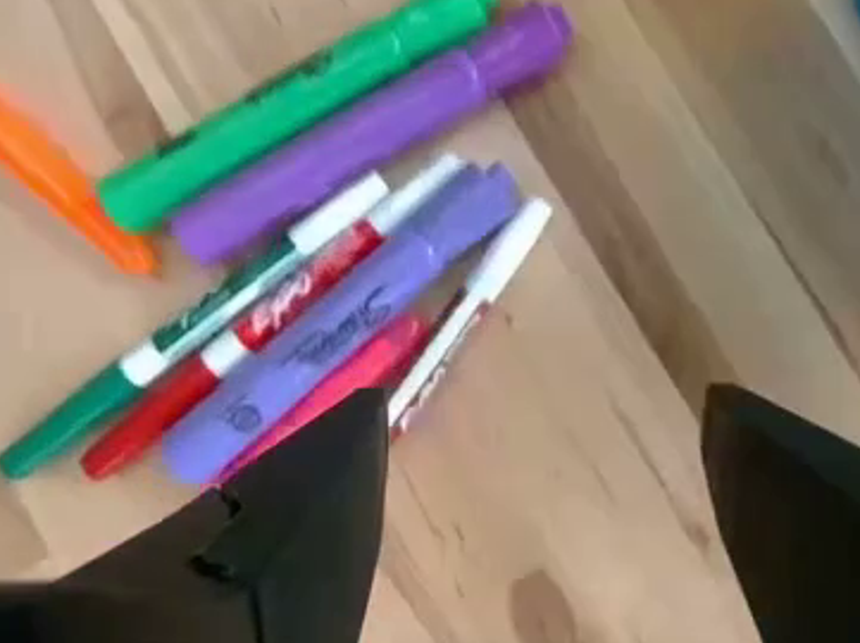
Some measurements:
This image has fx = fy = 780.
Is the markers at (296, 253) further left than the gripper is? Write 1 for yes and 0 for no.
1
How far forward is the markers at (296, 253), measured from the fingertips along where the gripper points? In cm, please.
About 11 cm.
